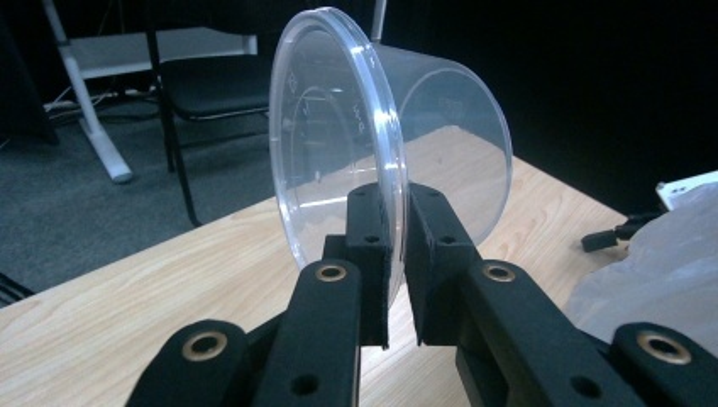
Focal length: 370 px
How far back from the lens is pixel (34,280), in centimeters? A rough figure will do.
~105 centimeters

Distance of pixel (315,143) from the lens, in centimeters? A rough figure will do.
~20 centimeters

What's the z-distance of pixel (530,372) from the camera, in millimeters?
~51 millimeters

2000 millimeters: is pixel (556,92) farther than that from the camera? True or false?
False

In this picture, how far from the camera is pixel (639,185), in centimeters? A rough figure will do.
~117 centimeters

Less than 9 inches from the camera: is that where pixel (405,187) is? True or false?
True

